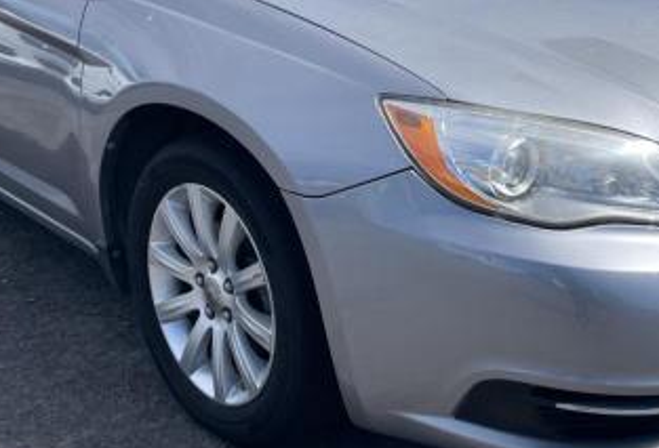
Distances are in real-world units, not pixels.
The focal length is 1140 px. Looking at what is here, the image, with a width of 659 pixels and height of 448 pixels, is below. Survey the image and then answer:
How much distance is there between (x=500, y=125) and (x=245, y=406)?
95cm

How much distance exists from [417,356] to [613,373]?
38 centimetres

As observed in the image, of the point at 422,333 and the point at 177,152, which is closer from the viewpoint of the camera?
the point at 422,333

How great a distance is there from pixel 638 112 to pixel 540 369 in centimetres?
54

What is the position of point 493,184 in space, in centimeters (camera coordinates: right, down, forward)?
(31, -8, 215)

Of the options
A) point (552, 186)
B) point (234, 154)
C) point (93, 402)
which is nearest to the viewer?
point (552, 186)

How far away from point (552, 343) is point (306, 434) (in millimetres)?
761

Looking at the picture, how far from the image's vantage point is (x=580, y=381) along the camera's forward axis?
83.4 inches

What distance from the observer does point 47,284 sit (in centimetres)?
385

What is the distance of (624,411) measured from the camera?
216 cm

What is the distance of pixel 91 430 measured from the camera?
9.61ft

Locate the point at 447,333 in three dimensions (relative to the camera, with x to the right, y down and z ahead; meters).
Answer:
(0.23, 0.21, 2.19)

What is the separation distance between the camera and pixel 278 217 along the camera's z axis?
2.44 metres

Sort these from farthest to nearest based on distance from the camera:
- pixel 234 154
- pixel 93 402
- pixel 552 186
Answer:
pixel 93 402, pixel 234 154, pixel 552 186

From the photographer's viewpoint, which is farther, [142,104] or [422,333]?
[142,104]

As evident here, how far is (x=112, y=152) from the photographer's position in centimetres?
295

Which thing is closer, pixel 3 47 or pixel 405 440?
pixel 405 440

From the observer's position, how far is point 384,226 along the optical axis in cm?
221

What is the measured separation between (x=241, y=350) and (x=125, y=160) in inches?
24.7

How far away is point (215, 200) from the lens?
105 inches

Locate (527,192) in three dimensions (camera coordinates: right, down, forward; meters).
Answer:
(0.37, -0.06, 2.13)

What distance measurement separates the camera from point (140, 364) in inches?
129

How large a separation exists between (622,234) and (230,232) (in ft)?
3.06
